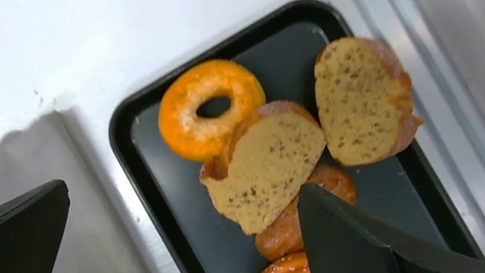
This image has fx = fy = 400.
- is the doughnut at (x=198, y=138) over 12 centimetres wide
a) No
b) Yes
- a
- What is the longest measurement of the doughnut at (x=198, y=138)?
a) 1.0 centimetres
b) 2.1 centimetres
c) 4.5 centimetres
d) 9.6 centimetres
- d
- At what distance from the camera does the slice at (x=368, y=121) appear?
a) 34.0 centimetres
b) 22.1 centimetres
- a
